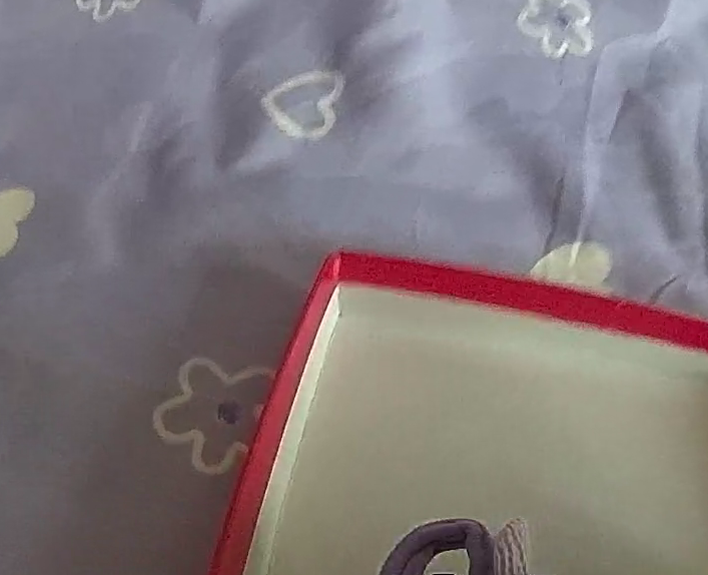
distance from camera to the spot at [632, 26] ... 299mm
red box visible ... Yes
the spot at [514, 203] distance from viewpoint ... 255mm
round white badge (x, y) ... Not visible
